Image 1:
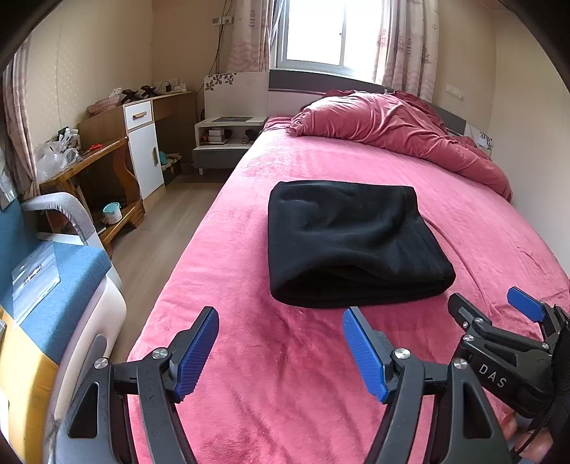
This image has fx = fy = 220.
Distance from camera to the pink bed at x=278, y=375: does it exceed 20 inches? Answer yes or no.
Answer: no
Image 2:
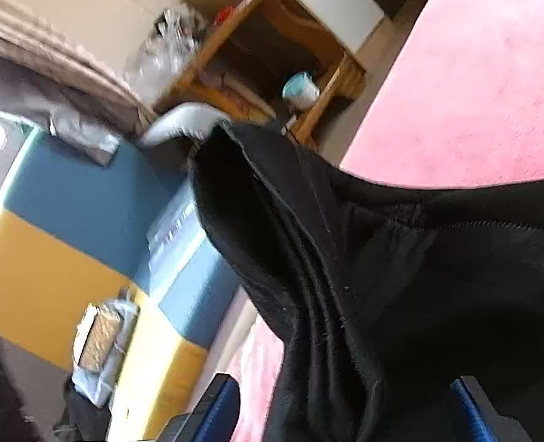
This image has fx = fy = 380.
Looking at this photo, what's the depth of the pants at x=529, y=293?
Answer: 5.4 inches, roughly.
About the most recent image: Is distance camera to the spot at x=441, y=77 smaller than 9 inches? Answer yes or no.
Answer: no
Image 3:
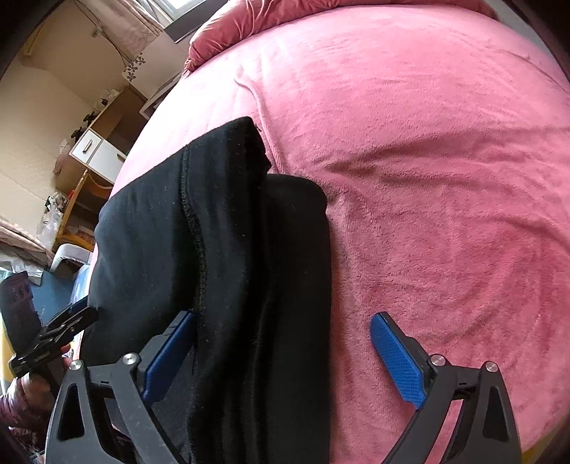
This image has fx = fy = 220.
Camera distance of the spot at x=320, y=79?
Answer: About 8.0 inches.
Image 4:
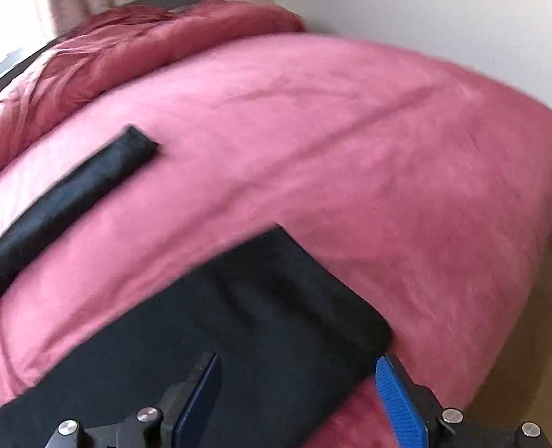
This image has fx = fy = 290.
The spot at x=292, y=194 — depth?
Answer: Roughly 10.9 inches from the viewpoint.
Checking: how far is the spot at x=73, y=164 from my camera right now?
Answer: Depth: 17.3 inches.
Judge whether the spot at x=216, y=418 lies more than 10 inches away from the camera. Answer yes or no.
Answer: no
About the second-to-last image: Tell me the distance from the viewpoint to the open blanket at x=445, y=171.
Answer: I'd say 4.4 inches.
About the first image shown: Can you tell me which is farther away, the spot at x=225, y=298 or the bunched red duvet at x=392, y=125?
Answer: The bunched red duvet at x=392, y=125 is more distant.
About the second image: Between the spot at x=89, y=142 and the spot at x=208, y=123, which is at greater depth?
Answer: The spot at x=89, y=142 is deeper.
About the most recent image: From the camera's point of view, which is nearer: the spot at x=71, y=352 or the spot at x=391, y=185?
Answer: That would be the spot at x=71, y=352.
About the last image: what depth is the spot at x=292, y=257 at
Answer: Looks like 8.5 inches.
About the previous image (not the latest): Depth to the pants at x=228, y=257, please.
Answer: 3.9 inches from the camera.
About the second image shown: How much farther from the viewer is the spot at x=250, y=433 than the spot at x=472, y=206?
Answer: Depth difference is 2.8 inches.
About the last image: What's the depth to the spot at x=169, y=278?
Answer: It's about 8.9 inches away.
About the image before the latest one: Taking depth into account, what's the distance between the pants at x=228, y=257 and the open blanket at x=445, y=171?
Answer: I'd say 5.8 inches.
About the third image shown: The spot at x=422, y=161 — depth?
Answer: Around 4.8 inches.
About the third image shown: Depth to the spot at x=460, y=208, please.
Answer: I'd say 4.0 inches.
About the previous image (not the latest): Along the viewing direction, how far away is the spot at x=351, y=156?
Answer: I'd estimate 5.8 inches.
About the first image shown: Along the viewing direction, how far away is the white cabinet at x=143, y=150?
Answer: I'd estimate 42.6 inches.
